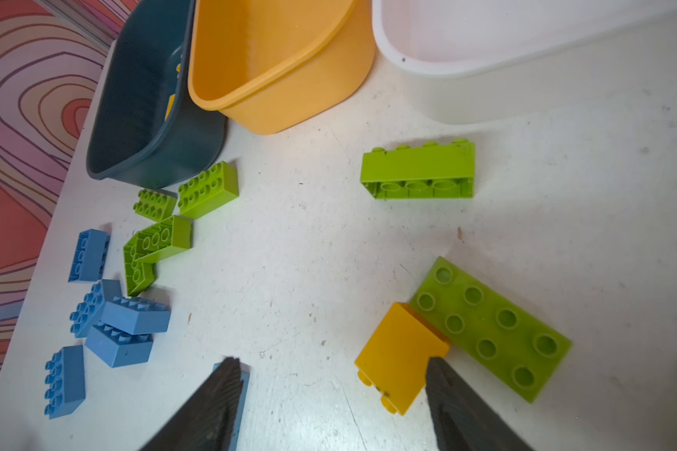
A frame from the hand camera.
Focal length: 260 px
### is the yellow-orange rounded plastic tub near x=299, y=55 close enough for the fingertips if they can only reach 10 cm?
no

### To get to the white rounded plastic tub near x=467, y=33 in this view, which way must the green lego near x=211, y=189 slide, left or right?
right

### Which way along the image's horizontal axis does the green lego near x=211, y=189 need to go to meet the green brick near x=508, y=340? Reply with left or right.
right

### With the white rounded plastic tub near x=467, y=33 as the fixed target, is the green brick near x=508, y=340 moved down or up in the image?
up

